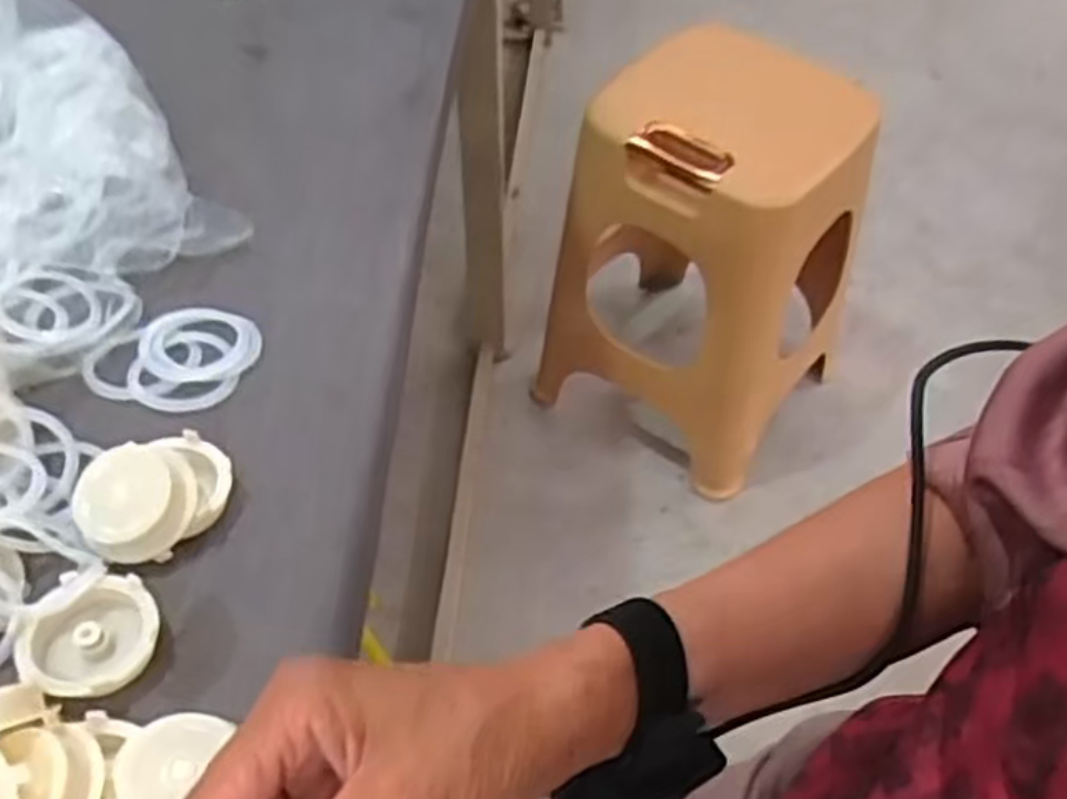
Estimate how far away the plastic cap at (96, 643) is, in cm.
43.6
